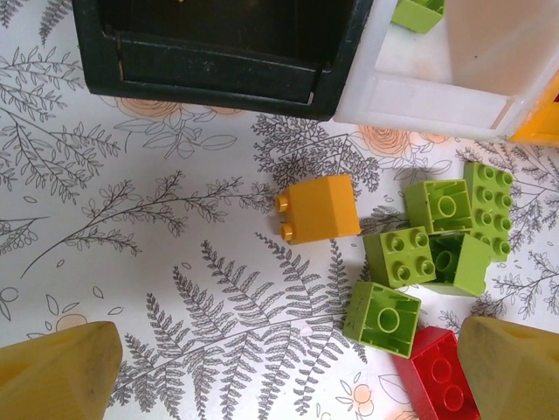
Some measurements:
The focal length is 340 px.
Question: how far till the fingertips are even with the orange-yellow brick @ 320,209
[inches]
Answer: Estimated 3.5 inches.

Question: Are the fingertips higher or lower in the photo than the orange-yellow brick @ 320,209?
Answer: The fingertips are lower in the photo.

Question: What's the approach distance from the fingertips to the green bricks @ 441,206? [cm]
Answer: It's 12.0 centimetres.

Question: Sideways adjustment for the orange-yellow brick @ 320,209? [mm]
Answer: Close to 17 millimetres right.

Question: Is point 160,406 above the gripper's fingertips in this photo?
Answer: No.

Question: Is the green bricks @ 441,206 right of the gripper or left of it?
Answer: Right!

